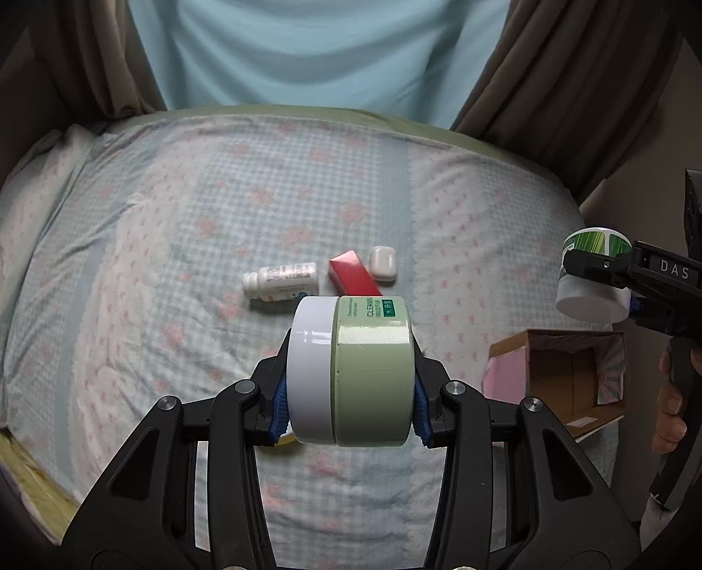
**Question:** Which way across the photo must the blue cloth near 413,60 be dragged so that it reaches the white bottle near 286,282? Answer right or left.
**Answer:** Left

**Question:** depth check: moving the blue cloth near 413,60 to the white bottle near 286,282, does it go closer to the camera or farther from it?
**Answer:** Closer

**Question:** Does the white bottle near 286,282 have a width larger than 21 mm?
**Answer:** Yep

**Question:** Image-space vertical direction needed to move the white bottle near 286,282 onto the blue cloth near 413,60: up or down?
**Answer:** Up

